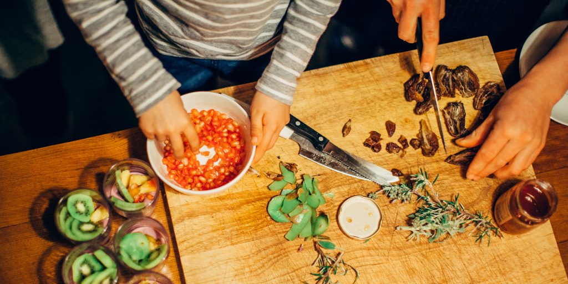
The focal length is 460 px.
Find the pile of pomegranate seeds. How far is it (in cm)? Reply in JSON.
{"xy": [211, 138], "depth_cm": 59.7}
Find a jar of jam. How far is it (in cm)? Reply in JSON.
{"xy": [525, 206], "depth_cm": 58.9}
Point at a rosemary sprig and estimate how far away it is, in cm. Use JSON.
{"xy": [438, 212], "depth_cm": 60.1}
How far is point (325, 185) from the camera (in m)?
0.62
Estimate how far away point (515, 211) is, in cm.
57.9
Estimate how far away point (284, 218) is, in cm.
59.3
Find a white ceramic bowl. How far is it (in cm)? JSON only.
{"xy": [200, 105], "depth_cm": 60.8}
